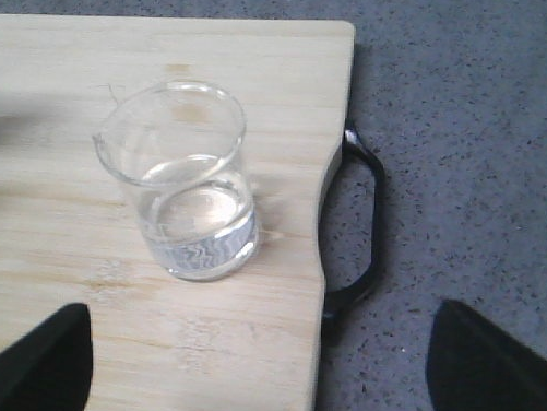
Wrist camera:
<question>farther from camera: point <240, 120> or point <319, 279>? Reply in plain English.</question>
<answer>Between point <240, 120> and point <319, 279>, the object deeper in the scene is point <319, 279>.</answer>
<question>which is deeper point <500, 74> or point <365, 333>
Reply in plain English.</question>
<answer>Seen from the camera, of point <500, 74> and point <365, 333> the further one is point <500, 74>.</answer>
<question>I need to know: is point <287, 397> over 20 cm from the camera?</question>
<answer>no</answer>
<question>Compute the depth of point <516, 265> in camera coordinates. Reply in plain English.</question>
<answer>From the lens, point <516, 265> is about 22.0 cm away.</answer>
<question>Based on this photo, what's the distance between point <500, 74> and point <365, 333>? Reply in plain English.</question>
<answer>The direct distance between point <500, 74> and point <365, 333> works out to 17.7 cm.</answer>
